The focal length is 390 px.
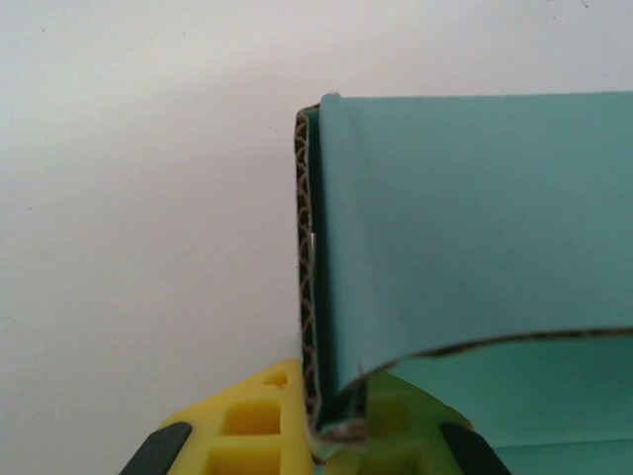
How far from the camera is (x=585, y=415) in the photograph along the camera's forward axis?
12.3 cm

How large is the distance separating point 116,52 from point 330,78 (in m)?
0.110

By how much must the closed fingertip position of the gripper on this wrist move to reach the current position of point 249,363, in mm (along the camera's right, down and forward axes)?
(-23, 8, 37)

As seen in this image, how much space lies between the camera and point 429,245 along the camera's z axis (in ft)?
0.213

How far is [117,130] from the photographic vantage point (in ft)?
0.560

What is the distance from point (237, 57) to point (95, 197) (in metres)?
0.103

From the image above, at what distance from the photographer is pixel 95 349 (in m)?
0.126

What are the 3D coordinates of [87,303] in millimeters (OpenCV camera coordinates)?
(-78, 23, 133)

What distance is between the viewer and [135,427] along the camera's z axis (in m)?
0.117

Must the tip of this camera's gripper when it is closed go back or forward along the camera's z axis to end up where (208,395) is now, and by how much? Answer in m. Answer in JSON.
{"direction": "forward", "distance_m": 0.031}

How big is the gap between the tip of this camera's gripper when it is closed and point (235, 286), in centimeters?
6.0

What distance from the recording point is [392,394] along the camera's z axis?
7.3 cm

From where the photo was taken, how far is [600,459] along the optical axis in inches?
4.83

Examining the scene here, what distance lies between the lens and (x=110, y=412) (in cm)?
11.8

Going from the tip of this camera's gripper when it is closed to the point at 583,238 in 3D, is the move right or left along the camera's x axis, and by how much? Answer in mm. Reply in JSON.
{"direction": "right", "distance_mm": 46}

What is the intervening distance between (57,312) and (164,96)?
0.353 ft

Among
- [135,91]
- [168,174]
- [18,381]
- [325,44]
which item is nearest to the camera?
[18,381]

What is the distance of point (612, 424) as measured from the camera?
0.407ft

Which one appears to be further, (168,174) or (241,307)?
(168,174)

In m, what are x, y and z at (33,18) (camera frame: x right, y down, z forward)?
(-0.145, -0.114, 0.200)

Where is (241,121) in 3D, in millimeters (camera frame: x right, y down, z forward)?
(-33, -54, 181)

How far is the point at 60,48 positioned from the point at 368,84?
0.511ft

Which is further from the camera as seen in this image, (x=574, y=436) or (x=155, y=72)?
(x=155, y=72)

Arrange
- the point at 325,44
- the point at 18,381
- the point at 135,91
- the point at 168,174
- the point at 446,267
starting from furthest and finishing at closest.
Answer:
the point at 325,44, the point at 135,91, the point at 168,174, the point at 18,381, the point at 446,267

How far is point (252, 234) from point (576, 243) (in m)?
0.111

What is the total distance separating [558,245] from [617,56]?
0.255 meters
